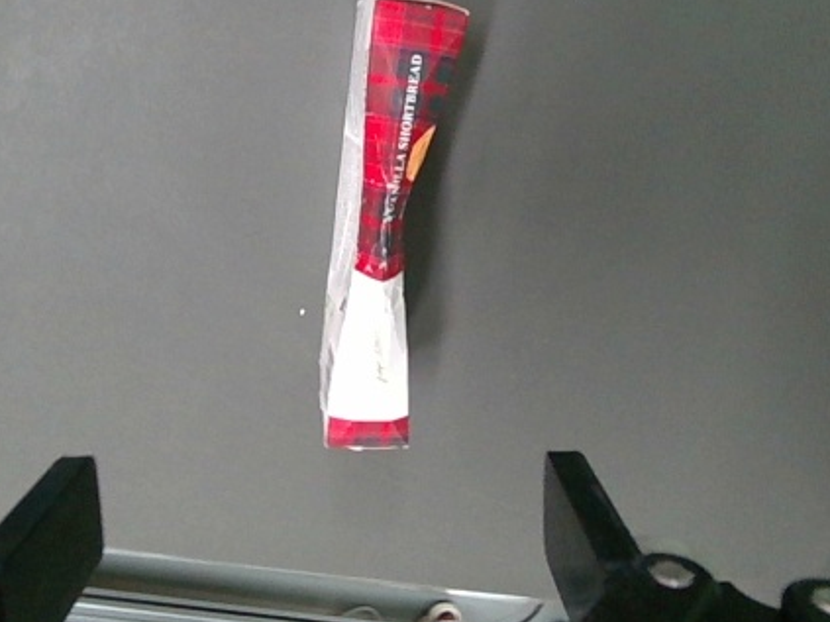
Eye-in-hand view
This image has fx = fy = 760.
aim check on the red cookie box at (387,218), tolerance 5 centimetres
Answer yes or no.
Yes
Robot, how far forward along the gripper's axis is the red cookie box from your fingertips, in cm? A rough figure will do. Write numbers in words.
Seventeen centimetres
